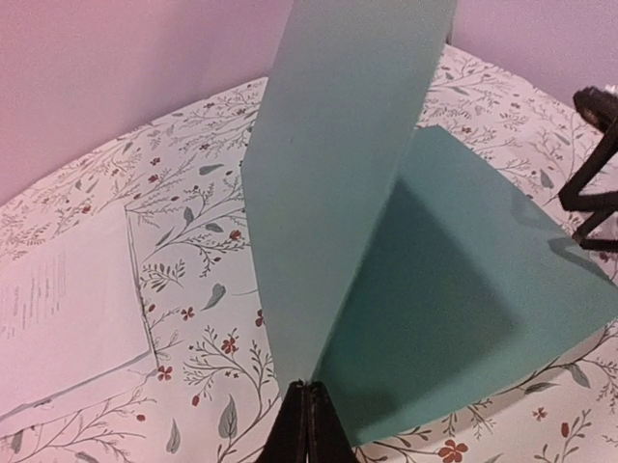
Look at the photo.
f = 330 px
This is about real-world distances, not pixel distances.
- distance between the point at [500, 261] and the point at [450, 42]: 64 cm
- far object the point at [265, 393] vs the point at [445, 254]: The point at [445, 254]
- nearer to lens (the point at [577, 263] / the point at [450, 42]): The point at [577, 263]
